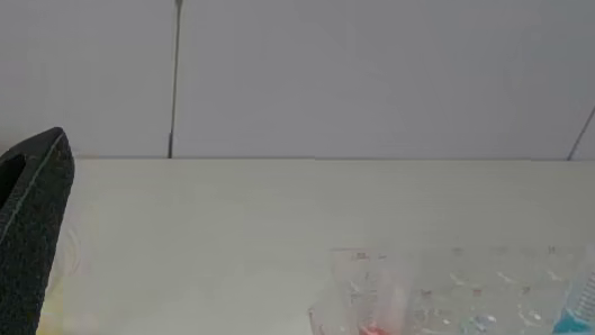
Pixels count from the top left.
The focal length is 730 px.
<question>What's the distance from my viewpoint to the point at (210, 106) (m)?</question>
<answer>0.613 m from the camera.</answer>
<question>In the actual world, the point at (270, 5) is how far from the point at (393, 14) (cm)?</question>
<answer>Somewhere around 10.0 cm.</answer>
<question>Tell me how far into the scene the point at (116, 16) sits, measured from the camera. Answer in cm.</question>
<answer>The camera is 54.3 cm from the point at (116, 16).</answer>
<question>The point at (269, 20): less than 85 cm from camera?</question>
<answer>Yes.</answer>
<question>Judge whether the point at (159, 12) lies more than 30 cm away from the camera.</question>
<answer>Yes.</answer>
